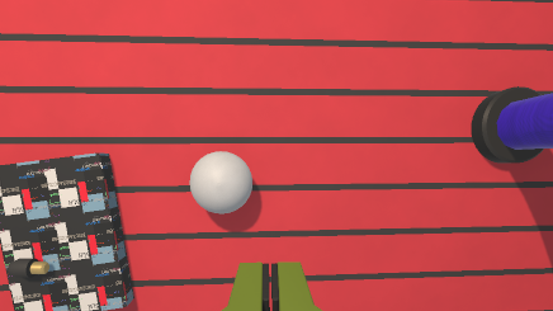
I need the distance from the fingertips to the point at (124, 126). approximately 31.0 cm
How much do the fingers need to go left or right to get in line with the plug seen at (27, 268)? left: 24.6 cm
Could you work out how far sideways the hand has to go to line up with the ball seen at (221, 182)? left: 4.4 cm
